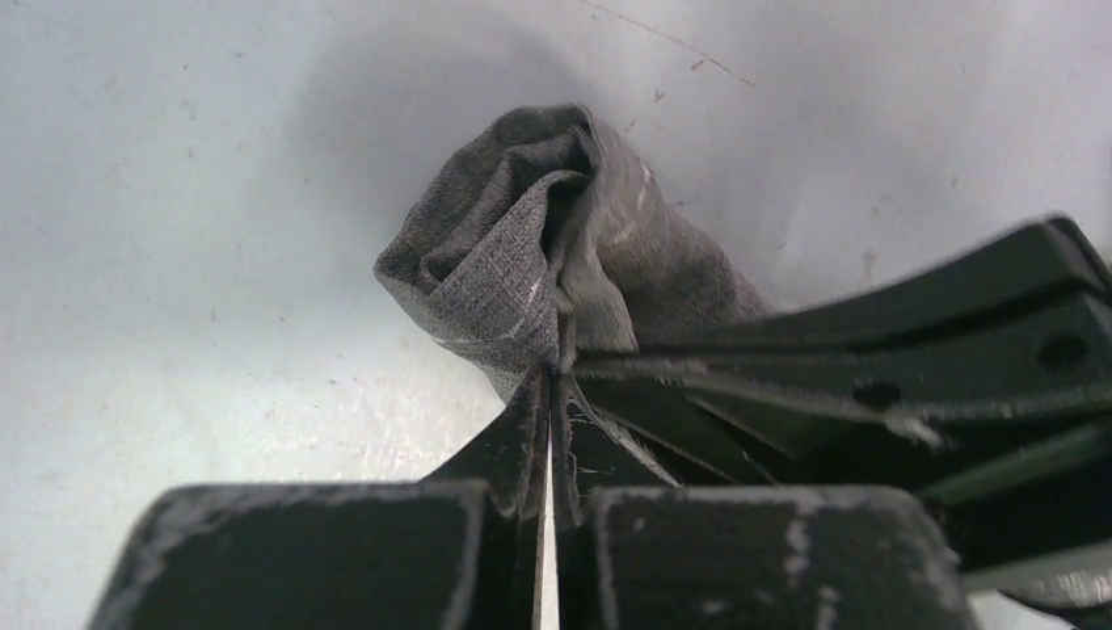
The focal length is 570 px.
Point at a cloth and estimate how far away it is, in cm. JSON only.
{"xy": [542, 263], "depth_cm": 13.5}
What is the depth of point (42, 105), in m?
0.118
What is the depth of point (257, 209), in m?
0.141
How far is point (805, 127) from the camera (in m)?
0.225
